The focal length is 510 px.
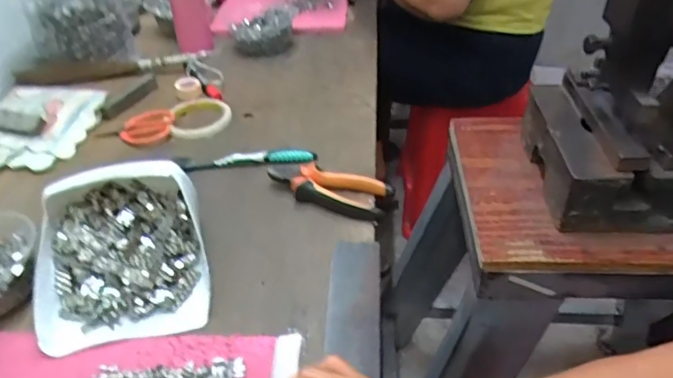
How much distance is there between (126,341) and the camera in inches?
17.95

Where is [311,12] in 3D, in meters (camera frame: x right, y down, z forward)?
(-0.052, -0.366, 1.062)

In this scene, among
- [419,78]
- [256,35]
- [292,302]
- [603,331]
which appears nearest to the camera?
[292,302]

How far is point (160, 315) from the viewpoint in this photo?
47.7cm

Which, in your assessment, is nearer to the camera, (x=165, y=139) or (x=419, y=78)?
(x=165, y=139)

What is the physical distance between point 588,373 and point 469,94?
1060 millimetres

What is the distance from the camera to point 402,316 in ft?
3.732

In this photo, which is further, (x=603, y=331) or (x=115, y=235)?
(x=603, y=331)

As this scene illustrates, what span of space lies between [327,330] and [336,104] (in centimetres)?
40.9

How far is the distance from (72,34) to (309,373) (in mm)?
730

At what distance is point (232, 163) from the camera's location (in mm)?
662

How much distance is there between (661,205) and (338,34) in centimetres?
62.5

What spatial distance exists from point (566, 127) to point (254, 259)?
0.406m

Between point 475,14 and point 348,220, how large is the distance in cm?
76.8

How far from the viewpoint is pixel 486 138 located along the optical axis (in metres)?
0.762

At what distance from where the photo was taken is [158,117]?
2.462 ft

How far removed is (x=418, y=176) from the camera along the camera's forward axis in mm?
1542

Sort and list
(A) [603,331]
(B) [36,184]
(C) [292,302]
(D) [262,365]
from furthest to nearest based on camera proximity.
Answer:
(A) [603,331] → (B) [36,184] → (C) [292,302] → (D) [262,365]

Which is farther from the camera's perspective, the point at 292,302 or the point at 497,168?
the point at 497,168

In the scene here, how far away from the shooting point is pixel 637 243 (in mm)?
576

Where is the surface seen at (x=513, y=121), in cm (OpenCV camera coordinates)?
(27.3, -10.5, 78.9)

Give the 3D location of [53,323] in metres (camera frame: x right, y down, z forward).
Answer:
(-0.257, 0.122, 0.464)

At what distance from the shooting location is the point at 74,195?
1.771ft
